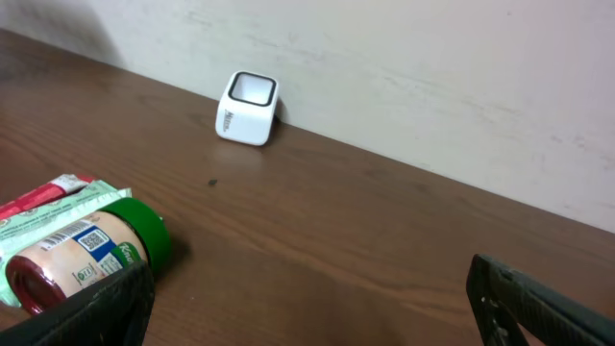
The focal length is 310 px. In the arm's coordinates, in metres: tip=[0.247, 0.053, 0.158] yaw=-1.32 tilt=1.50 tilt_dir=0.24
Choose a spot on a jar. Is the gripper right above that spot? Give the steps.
Jar: at (118, 236)
Going straight down, the gripper lands: below the image
Error right in the image ≈ -0.115 m
Error up in the image ≈ 0.104 m
Image right, in the arm's axes = (cos(yaw), sin(yaw)) = (cos(-1.32), sin(-1.32)) = (0.248, -0.969)
Image up, in the arm's axes = (-sin(yaw), cos(yaw)) = (0.969, 0.248)
Move = error right × image right + error up × image up = -0.115 × (0.248, -0.969) + 0.104 × (0.969, 0.248) = (0.072, 0.137) m
Target = tip + move = (0.247, 0.053) + (0.072, 0.137) = (0.319, 0.190) m
Length of the move = √(0.072² + 0.137²) = 0.155 m
Lined up (within 0.02 m)? 0.155 ≥ 0.02, so no
